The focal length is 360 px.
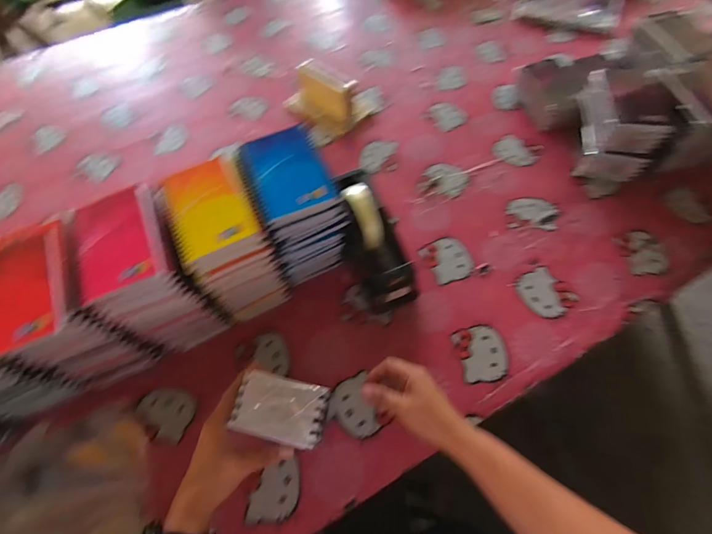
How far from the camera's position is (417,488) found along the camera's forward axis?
42.34 inches

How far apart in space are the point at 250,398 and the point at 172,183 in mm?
274

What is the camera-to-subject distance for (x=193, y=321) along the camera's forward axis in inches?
19.30

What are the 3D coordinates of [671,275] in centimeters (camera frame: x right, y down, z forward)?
(49.7, 1.3, 57.0)

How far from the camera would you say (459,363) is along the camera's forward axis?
1.656 feet

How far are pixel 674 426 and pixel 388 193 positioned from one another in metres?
1.354

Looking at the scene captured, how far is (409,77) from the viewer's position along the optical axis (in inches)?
31.37

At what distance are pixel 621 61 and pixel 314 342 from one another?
80.0 centimetres

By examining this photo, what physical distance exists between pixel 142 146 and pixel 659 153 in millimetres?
943

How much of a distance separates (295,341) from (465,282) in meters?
0.273

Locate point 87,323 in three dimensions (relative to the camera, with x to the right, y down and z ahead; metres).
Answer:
(-0.292, 0.062, 0.393)

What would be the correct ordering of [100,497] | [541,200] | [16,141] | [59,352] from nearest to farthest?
[59,352], [100,497], [541,200], [16,141]

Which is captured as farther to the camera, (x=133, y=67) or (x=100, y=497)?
(x=133, y=67)

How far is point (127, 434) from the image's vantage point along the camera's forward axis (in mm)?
520

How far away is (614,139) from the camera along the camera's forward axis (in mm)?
579

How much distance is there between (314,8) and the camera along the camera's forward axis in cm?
99.4

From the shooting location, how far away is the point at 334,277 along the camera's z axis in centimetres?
56.7

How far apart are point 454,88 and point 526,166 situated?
24.5 centimetres

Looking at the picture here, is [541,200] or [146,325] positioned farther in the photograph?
[541,200]

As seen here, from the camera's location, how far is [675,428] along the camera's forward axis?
1217 mm

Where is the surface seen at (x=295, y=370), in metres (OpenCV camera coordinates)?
(-0.084, 0.145, 0.506)

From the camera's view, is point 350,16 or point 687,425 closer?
point 350,16

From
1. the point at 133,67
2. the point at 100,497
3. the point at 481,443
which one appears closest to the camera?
the point at 481,443
